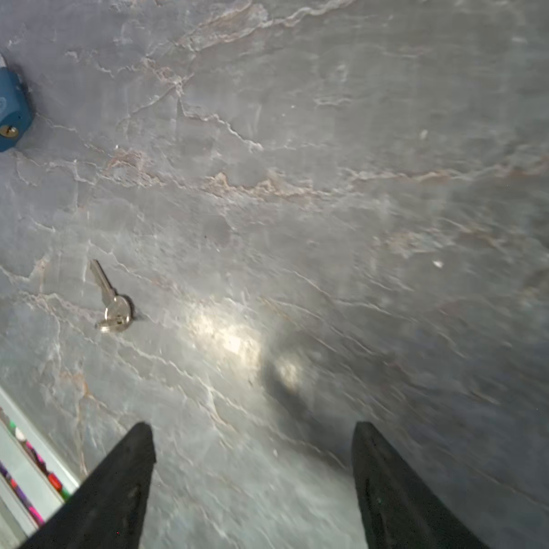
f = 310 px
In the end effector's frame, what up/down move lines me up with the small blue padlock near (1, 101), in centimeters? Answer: The up/down move of the end effector in its own frame that lines it up with the small blue padlock near (1, 101) is 8.6 cm up.
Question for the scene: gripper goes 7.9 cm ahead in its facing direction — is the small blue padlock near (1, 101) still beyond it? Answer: yep
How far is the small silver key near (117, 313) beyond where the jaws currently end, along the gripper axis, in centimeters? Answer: The small silver key near (117, 313) is 7.6 cm ahead.
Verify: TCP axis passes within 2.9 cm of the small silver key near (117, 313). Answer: nope
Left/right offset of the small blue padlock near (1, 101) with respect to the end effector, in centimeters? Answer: Probably 15.6 cm to the left.
